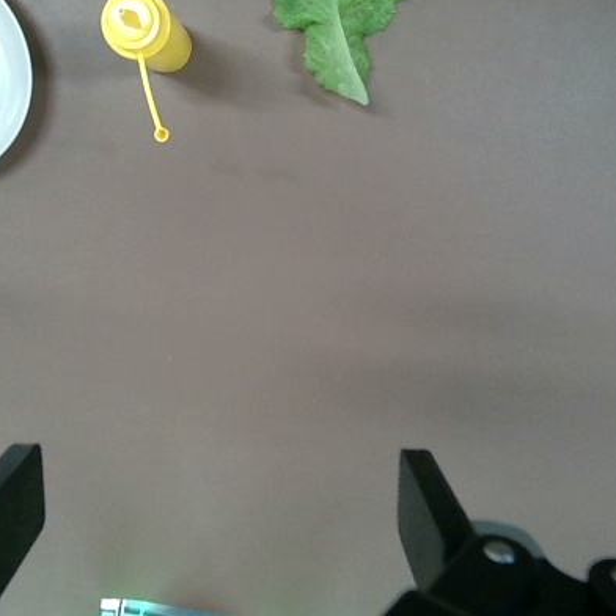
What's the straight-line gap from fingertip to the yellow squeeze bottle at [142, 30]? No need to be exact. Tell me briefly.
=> 32cm away.
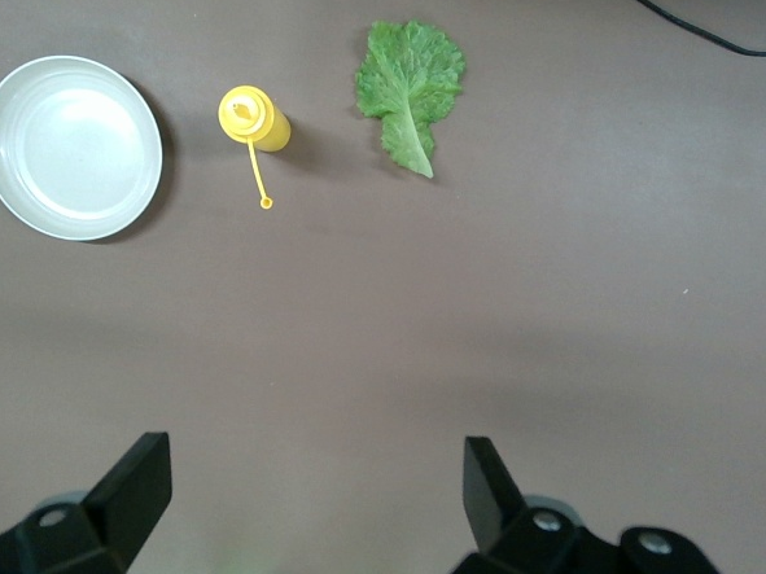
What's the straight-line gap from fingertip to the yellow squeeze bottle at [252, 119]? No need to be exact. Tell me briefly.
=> 32cm away.
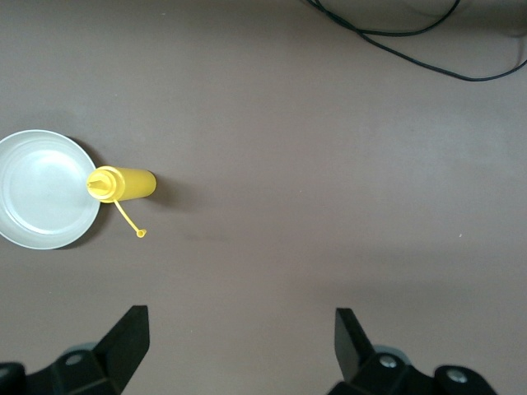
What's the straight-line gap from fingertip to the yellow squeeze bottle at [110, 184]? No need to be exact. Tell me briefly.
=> 31cm away.
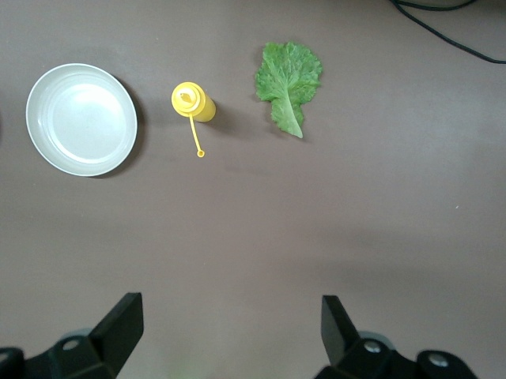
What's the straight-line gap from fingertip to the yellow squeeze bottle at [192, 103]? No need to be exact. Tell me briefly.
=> 32cm away.
